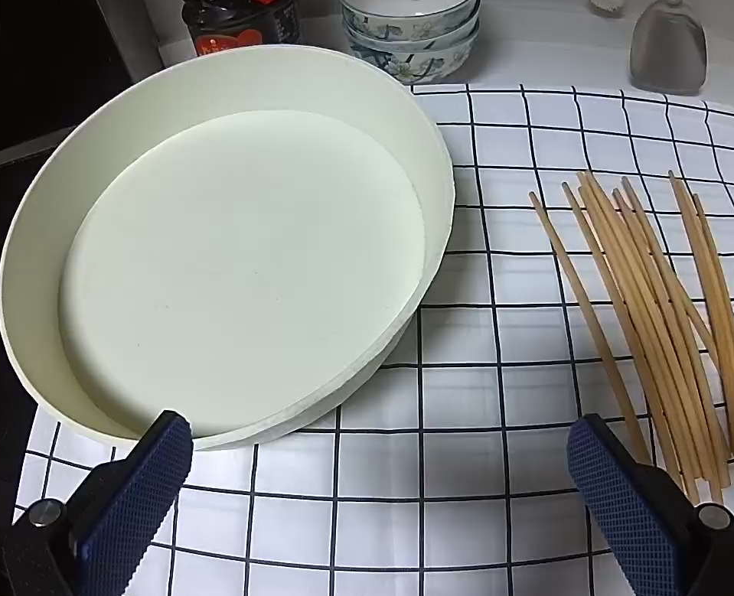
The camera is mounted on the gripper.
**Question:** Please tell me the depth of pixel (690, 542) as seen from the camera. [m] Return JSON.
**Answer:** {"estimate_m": 0.058}

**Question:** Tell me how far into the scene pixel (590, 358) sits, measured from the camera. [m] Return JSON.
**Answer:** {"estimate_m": 0.260}

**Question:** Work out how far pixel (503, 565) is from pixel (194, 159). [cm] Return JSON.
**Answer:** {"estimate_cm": 33.8}

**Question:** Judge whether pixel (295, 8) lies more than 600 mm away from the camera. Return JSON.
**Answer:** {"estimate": false}

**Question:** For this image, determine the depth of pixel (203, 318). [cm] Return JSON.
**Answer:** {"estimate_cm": 26.5}

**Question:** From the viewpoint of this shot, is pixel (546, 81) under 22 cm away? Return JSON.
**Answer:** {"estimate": false}

